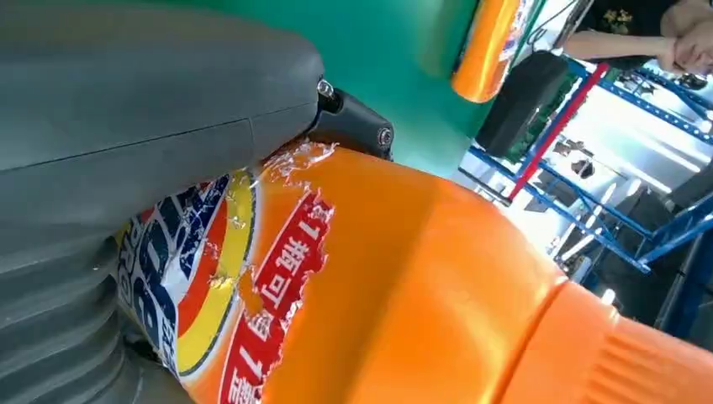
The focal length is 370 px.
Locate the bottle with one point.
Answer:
(404, 287)

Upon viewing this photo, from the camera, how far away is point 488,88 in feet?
1.97

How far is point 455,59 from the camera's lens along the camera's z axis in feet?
2.00
